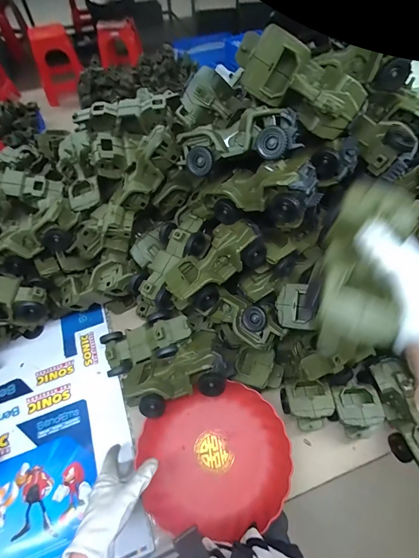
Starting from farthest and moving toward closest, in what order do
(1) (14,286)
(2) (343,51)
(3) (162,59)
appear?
1. (3) (162,59)
2. (1) (14,286)
3. (2) (343,51)

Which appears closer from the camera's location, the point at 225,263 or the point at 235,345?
the point at 225,263

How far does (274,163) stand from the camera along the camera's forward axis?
44.5 cm

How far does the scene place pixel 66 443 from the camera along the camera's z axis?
558 mm

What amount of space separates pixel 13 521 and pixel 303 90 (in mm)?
803

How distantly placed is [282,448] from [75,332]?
0.492 meters

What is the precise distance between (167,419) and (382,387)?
0.385 m

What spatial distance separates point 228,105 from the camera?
0.550 metres

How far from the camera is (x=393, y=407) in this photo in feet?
1.794

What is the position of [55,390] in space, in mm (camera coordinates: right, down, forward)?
(-310, 226, 611)

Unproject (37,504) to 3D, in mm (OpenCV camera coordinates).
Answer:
(-287, 377, 507)

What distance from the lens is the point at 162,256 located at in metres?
0.587

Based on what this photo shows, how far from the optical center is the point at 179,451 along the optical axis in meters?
0.541

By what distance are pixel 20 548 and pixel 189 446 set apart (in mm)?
295

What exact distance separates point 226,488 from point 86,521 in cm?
22.2

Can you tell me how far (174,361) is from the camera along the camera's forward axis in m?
0.509

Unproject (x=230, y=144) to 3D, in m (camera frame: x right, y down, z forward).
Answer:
(0.033, -0.209, 0.474)

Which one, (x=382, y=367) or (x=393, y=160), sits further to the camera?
(x=382, y=367)

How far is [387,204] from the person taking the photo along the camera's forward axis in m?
0.321

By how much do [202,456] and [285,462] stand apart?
14.3 cm

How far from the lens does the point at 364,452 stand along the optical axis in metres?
0.535

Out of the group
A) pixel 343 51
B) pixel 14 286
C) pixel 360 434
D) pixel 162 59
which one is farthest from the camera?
pixel 162 59
